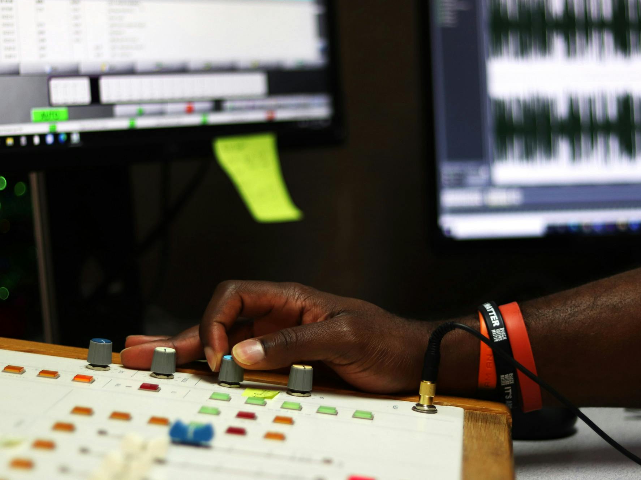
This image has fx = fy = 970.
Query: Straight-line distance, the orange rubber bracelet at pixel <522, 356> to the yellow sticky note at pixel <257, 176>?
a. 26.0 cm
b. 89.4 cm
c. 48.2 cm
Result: a. 26.0 cm
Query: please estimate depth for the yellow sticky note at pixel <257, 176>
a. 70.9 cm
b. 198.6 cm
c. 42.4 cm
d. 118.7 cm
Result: a. 70.9 cm
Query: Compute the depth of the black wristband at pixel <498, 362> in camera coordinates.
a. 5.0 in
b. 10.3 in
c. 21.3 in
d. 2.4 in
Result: c. 21.3 in
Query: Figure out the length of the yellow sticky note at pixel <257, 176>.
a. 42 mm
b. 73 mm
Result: b. 73 mm
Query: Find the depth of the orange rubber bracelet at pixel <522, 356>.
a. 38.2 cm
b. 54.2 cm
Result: b. 54.2 cm
